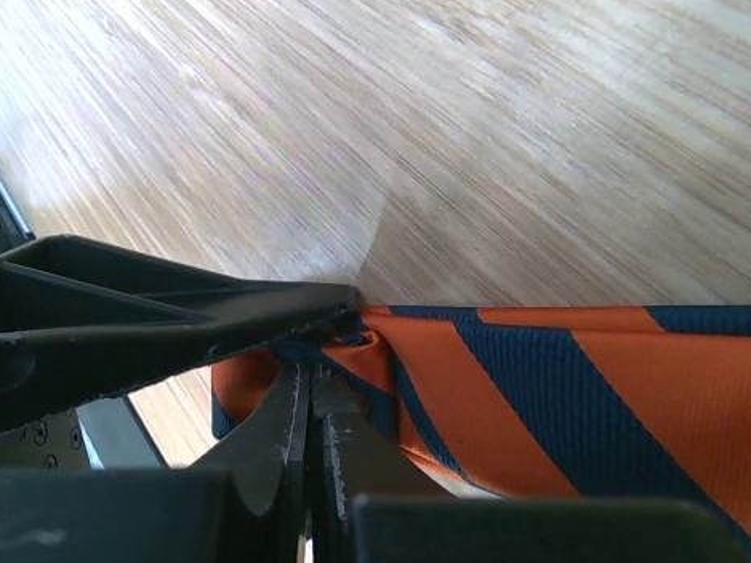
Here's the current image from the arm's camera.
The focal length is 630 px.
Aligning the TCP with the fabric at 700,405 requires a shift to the right.
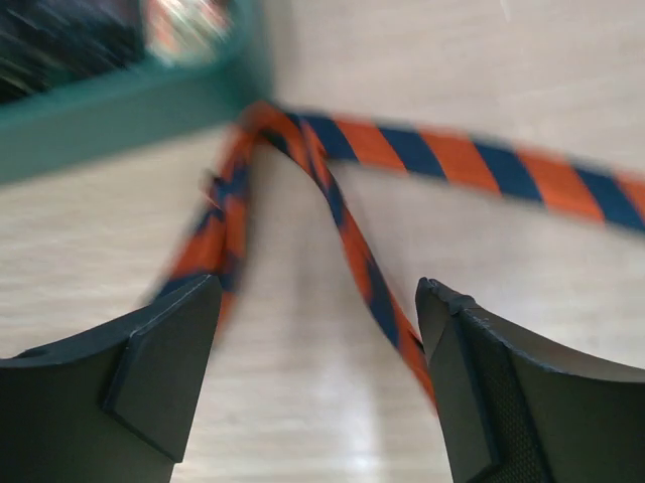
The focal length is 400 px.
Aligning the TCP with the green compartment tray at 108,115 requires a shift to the left.
